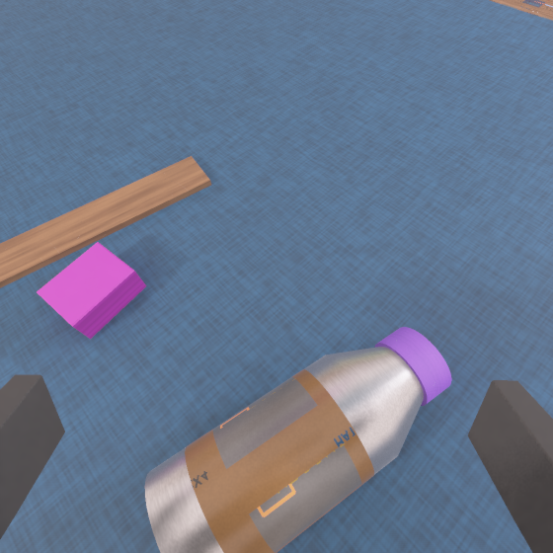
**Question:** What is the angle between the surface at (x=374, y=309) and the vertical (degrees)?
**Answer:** 90°

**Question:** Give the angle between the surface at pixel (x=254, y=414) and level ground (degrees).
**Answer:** 47°

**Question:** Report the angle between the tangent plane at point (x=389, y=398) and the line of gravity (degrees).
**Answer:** 61°

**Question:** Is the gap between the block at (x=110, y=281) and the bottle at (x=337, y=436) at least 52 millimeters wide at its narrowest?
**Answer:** Yep

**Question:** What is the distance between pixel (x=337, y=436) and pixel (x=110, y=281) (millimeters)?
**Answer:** 135 millimeters

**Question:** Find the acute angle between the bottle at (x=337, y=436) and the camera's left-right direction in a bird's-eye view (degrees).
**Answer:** 32°

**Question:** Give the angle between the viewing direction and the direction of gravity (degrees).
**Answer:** 30°

